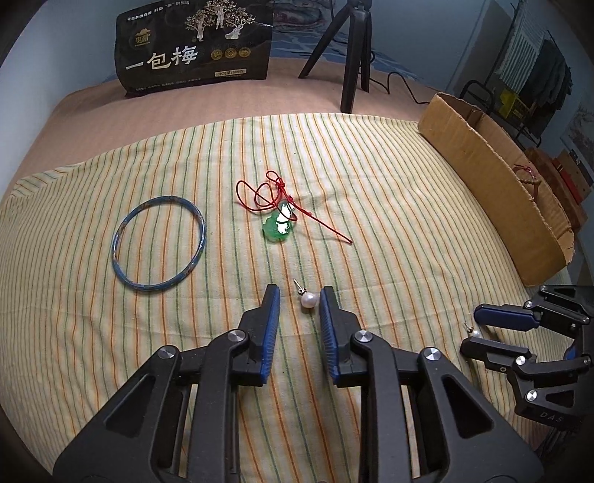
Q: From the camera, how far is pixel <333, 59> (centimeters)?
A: 45.4 centimeters
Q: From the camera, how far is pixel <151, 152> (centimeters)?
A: 16.6 centimeters
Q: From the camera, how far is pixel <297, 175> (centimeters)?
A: 17.3 centimeters
